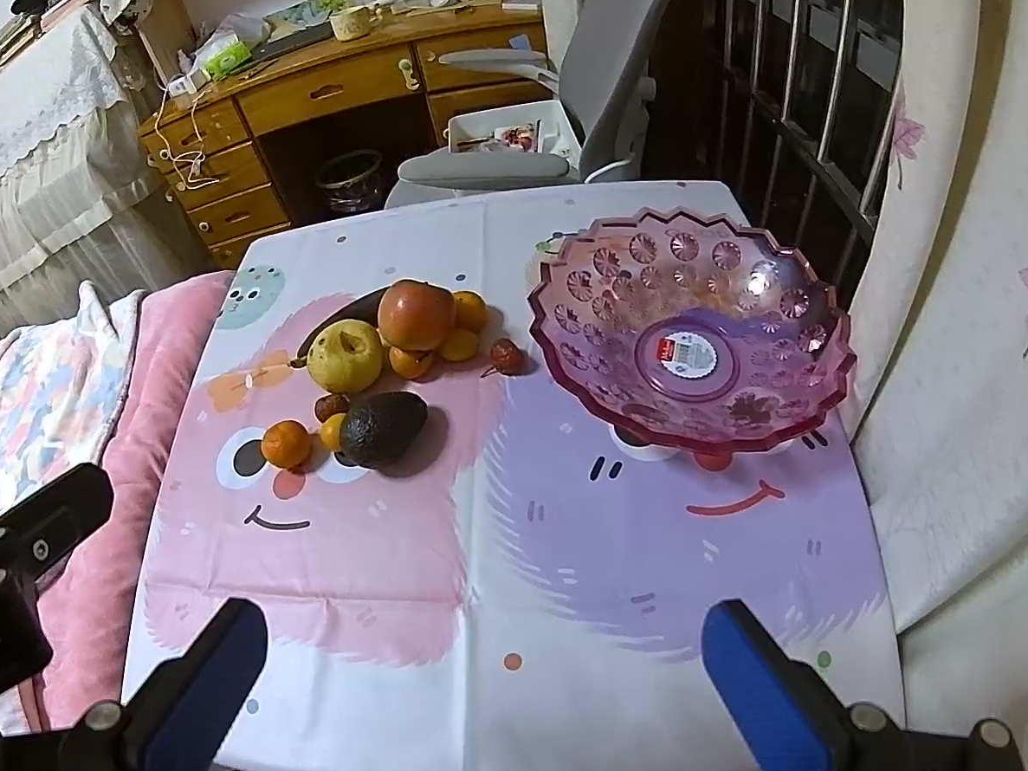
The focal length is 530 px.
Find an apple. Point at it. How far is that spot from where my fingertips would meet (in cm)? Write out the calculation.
Where the fingertips would meet: at (489, 596), depth ≈ 12.9 cm
Apple: at (417, 313), depth ≈ 43.0 cm
Forward = object depth − fingertip depth = 43.0 − 12.9 = 30.1 cm
Right of the fingertips ≈ -5.7 cm
Down from the fingertips ≈ -15.1 cm
Total distance = √(forward² + right² + down²) = √(30.1² + (-5.7)² + (-15.1)²) = 34.2 cm
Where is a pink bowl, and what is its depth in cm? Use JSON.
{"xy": [691, 332], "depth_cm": 46.3}
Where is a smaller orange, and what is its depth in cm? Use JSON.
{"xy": [287, 445], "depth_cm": 44.2}
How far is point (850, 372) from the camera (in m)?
0.360
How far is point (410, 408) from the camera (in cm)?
43.3
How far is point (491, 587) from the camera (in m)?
0.382
